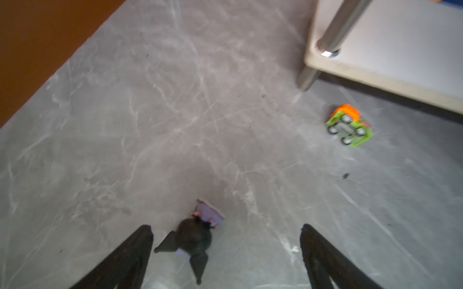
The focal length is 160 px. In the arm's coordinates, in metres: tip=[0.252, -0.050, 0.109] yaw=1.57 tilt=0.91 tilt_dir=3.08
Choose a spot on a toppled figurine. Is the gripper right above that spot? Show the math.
Toppled figurine: pixel (194, 237)
Where the gripper would land: (217, 229)
Error right in the picture ≈ -0.022 m
Error up in the picture ≈ -0.005 m
Picture right, in the arm's axes = (cos(yaw), sin(yaw)) = (cos(1.57), sin(1.57)) = (0.001, 1.000)
Picture up, in the arm's axes = (-sin(yaw), cos(yaw)) = (-1.000, 0.001)
Move = error right × picture right + error up × picture up = -0.022 × (0.001, 1.000) + (-0.005) × (-1.000, 0.001) = (0.005, -0.022) m
New position = tip + move = (0.252, -0.050) + (0.005, -0.022) = (0.257, -0.072) m
Distance to move = √(0.005² + (-0.022)²) = 0.023 m
Lined up (within 0.02 m)? 0.023 ≥ 0.02, so no
